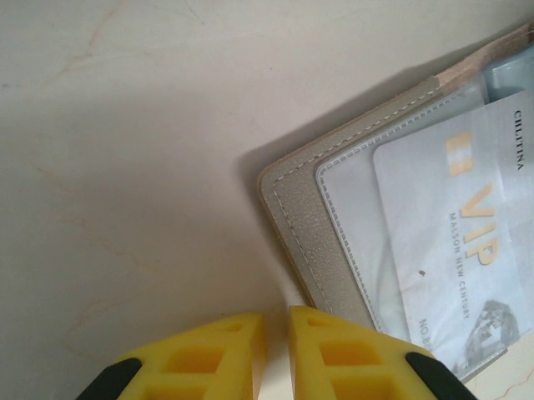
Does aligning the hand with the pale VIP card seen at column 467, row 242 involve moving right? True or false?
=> True.
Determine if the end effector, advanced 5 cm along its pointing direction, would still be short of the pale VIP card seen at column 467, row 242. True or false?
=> False.
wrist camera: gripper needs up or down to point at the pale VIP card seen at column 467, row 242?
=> Up.
